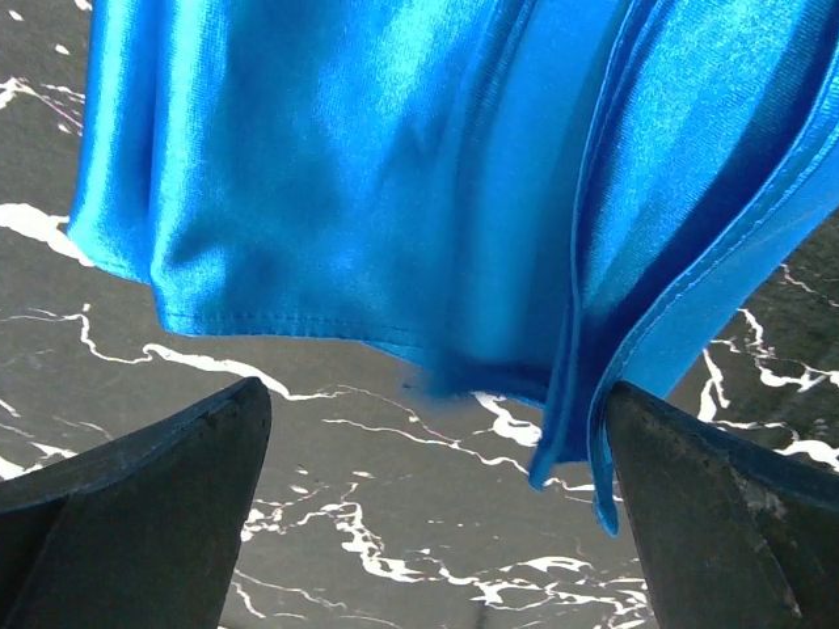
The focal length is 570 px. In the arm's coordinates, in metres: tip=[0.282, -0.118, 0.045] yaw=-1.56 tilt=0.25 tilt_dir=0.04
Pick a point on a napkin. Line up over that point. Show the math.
Napkin: pixel (424, 171)
Going straight down, the gripper lands at: (437, 332)
Offset right in the image ≈ -0.003 m
Offset up in the image ≈ 0.049 m
Image right, in the arm's axes = (cos(yaw), sin(yaw)) = (cos(-1.56), sin(-1.56)) = (0.011, -1.000)
Image up, in the arm's axes = (-sin(yaw), cos(yaw)) = (1.000, 0.011)
Move = offset right × image right + offset up × image up = -0.003 × (0.011, -1.000) + 0.049 × (1.000, 0.011) = (0.049, 0.004) m
Target = tip + move = (0.282, -0.118) + (0.049, 0.004) = (0.331, -0.114) m
Distance to move = √(0.049² + 0.004²) = 0.049 m
Lined up before moving (within 0.02 m)? 0.049 ≥ 0.02, so no
